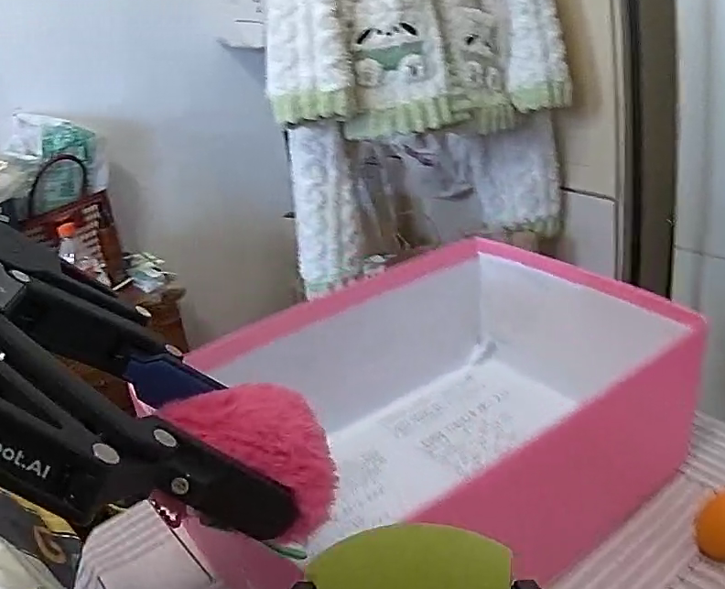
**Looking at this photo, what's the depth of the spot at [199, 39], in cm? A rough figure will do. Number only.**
155

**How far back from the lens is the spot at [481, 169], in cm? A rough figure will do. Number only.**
140

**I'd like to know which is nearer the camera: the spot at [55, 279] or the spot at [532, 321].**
spot at [55, 279]

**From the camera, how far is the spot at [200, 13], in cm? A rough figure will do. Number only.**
153

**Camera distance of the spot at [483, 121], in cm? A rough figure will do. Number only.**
123

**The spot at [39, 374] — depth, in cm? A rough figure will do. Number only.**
16

